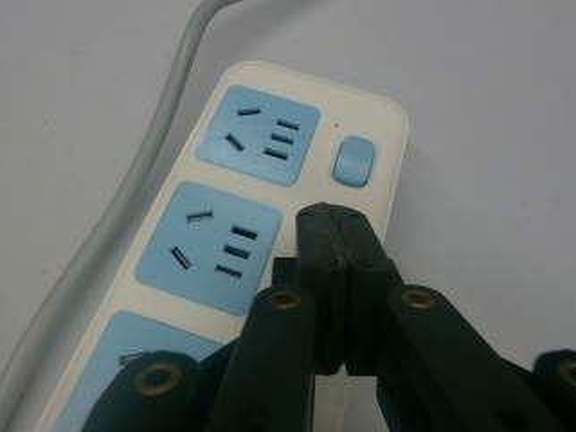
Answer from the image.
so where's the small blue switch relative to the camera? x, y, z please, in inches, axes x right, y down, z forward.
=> (0.8, -0.6, 5.0)
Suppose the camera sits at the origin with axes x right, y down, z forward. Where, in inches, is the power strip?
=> (0.1, -1.0, 5.2)
